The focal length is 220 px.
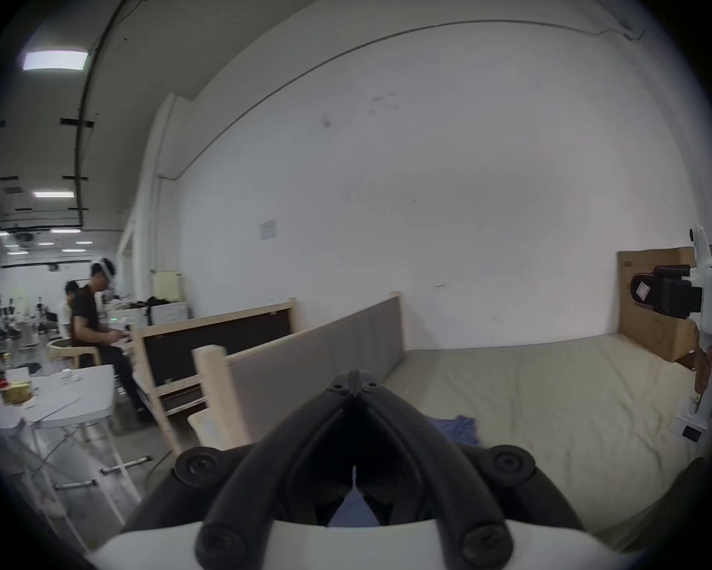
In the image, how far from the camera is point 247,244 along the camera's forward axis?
204.4cm

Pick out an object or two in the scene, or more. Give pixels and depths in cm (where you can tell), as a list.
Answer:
- person (85, 316)
- shirt (462, 425): 54.7 cm

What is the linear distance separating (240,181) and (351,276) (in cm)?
172.5

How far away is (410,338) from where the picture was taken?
1.399 m

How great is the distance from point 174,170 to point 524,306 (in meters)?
5.306

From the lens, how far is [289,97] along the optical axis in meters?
1.727

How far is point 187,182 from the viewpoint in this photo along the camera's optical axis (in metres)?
2.838

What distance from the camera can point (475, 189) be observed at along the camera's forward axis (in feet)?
3.744

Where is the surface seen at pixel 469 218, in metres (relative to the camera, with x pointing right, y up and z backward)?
(0.671, 0.386, -1.180)

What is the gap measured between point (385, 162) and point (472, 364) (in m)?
1.354

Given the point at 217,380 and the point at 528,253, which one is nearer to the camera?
the point at 217,380

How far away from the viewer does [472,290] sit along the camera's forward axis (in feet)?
3.968

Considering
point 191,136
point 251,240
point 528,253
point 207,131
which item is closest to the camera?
point 528,253

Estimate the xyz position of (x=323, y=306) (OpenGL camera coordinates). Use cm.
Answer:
(-24.4, -16.6, -167.8)

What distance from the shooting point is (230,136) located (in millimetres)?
2199

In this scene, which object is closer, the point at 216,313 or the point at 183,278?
the point at 216,313

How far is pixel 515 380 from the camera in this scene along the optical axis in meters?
0.725

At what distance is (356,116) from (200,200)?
8.215 feet
